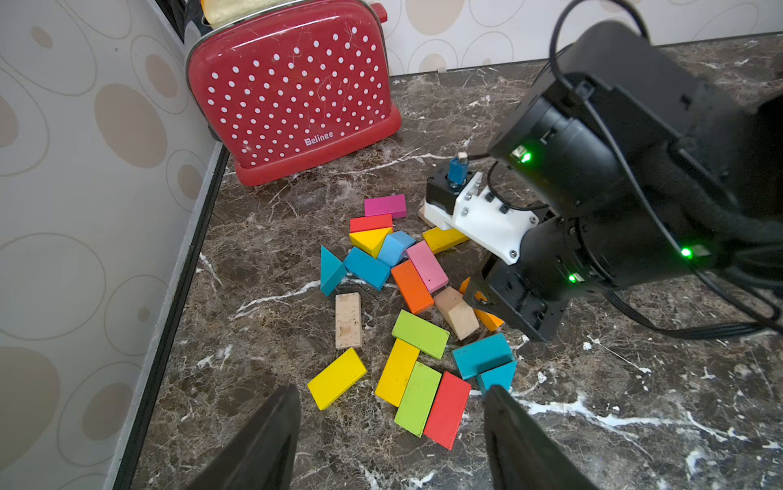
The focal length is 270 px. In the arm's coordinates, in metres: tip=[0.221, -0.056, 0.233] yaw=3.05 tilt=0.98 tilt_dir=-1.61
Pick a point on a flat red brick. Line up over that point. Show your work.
Flat red brick: at (447, 409)
Going straight down, the gripper lands at: (405, 404)
Gap right in the picture ≈ 0.043 m
Gap up in the picture ≈ -0.005 m
Picture right, in the arm's axes = (cos(yaw), sin(yaw)) = (cos(3.05), sin(3.05)) = (-0.996, 0.091)
Picture up, in the arm's axes = (-sin(yaw), cos(yaw)) = (-0.091, -0.996)
Move = gap right · picture right + gap up · picture up = 0.043 · (-0.996, 0.091) + (-0.005) · (-0.091, -0.996) = (-0.042, 0.009) m
Goal = tip + move = (0.221, -0.056) + (-0.042, 0.009) = (0.179, -0.047) m
Length of the move = √((-0.042)² + 0.009²) = 0.043 m
Already lined up (within 0.02 m)? 0.043 ≥ 0.02, so no
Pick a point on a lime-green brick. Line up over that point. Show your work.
Lime-green brick: at (417, 398)
Going straight down, the gripper lands at: (405, 404)
Gap right in the picture ≈ 0.014 m
Gap up in the picture ≈ 0.004 m
Picture right, in the arm's axes = (cos(yaw), sin(yaw)) = (cos(3.05), sin(3.05)) = (-0.996, 0.091)
Picture up, in the arm's axes = (-sin(yaw), cos(yaw)) = (-0.091, -0.996)
Move = gap right · picture right + gap up · picture up = 0.014 · (-0.996, 0.091) + 0.004 · (-0.091, -0.996) = (-0.014, -0.003) m
Goal = tip + move = (0.221, -0.056) + (-0.014, -0.003) = (0.207, -0.059) m
Length of the move = √((-0.014)² + (-0.003)²) = 0.014 m
Already lined up (within 0.02 m)? 0.014 < 0.02, so yes
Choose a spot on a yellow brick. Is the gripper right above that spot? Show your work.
Yellow brick: at (396, 370)
Going straight down, the gripper lands at: (405, 404)
Gap right in the picture ≈ -0.009 m
Gap up in the picture ≈ 0.029 m
Picture right, in the arm's axes = (cos(yaw), sin(yaw)) = (cos(3.05), sin(3.05)) = (-0.996, 0.091)
Picture up, in the arm's axes = (-sin(yaw), cos(yaw)) = (-0.091, -0.996)
Move = gap right · picture right + gap up · picture up = -0.009 · (-0.996, 0.091) + 0.029 · (-0.091, -0.996) = (0.006, -0.030) m
Goal = tip + move = (0.221, -0.056) + (0.006, -0.030) = (0.227, -0.086) m
Length of the move = √(0.006² + (-0.030)²) = 0.031 m
Lined up (within 0.02 m)? 0.031 ≥ 0.02, so no
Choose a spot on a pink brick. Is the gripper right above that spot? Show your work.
Pink brick: at (427, 266)
Going straight down, the gripper lands at: (405, 404)
Gap right in the picture ≈ 0.034 m
Gap up in the picture ≈ 0.143 m
Picture right, in the arm's axes = (cos(yaw), sin(yaw)) = (cos(3.05), sin(3.05)) = (-0.996, 0.091)
Picture up, in the arm's axes = (-sin(yaw), cos(yaw)) = (-0.091, -0.996)
Move = gap right · picture right + gap up · picture up = 0.034 · (-0.996, 0.091) + 0.143 · (-0.091, -0.996) = (-0.047, -0.139) m
Goal = tip + move = (0.221, -0.056) + (-0.047, -0.139) = (0.174, -0.195) m
Length of the move = √((-0.047)² + (-0.139)²) = 0.147 m
Lined up (within 0.02 m)? 0.147 ≥ 0.02, so no
